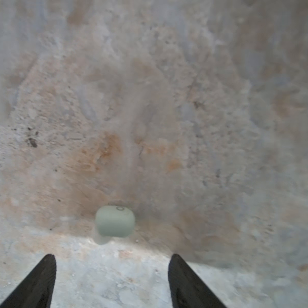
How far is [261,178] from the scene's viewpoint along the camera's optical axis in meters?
0.099

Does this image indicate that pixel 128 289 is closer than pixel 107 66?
No

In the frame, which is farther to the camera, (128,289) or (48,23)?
(128,289)

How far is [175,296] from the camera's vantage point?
0.084m

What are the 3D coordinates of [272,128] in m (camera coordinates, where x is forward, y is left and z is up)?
(0.094, -0.050, 0.010)

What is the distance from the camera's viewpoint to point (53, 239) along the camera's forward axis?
98 mm

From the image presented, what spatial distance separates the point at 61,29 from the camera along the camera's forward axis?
0.078 metres

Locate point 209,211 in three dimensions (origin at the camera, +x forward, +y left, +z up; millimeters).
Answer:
(100, -28, -29)

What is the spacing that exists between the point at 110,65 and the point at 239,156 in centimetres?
7.4

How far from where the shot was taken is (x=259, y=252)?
106 millimetres

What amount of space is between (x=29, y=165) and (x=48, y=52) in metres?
0.059

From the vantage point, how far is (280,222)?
0.104 m

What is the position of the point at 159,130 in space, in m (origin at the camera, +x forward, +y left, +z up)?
(0.091, -0.002, 0.010)

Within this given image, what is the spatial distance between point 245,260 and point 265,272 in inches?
0.48

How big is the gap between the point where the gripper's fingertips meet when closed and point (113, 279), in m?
0.028

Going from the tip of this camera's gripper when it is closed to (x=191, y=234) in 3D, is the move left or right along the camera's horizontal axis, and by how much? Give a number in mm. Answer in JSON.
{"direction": "right", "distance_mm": 45}

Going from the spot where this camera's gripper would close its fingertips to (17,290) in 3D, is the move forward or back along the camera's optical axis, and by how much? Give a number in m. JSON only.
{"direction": "back", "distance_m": 0.034}

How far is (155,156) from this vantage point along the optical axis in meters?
0.093

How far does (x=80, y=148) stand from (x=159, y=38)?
0.203 ft

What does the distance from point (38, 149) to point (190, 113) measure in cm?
8.3

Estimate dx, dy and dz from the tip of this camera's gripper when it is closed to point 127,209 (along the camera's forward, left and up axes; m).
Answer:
(0.010, -0.010, 0.027)

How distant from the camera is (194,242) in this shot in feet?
0.339

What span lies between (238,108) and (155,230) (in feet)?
0.232

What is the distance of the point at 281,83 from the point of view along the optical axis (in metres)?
0.091
